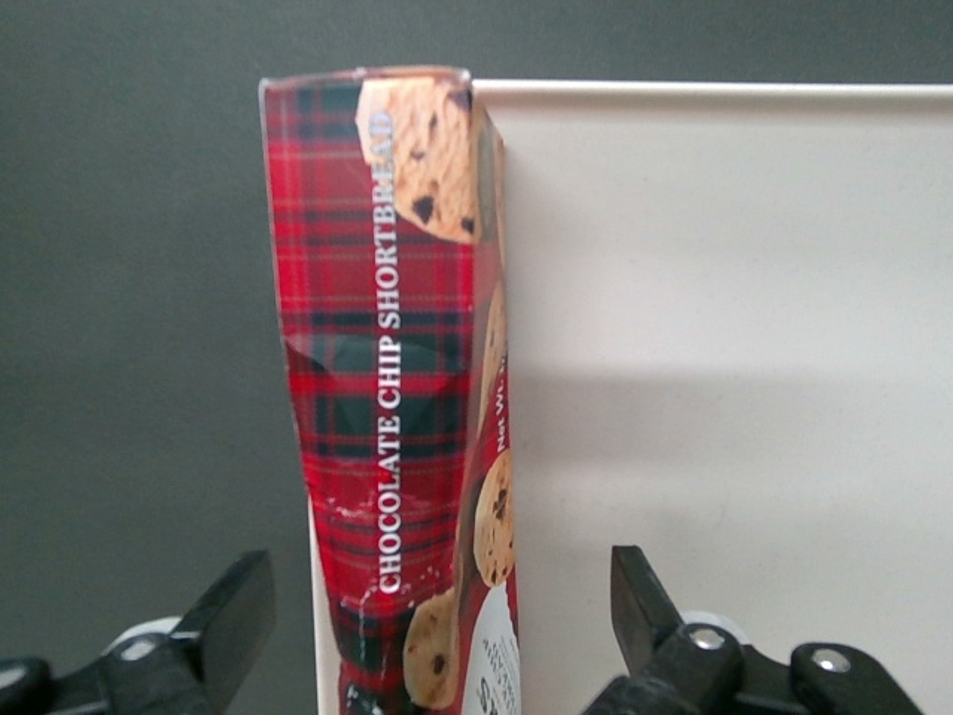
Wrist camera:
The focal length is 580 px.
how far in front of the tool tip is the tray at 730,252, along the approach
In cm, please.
3.9 cm more.
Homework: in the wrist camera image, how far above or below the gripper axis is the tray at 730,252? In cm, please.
Moving 8.4 cm up aligns it.
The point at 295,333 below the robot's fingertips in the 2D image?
No.
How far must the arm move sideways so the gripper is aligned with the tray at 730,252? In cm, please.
9.4 cm right, roughly.
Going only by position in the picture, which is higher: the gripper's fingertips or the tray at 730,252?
In the picture, the tray at 730,252 appears higher than the gripper's fingertips.
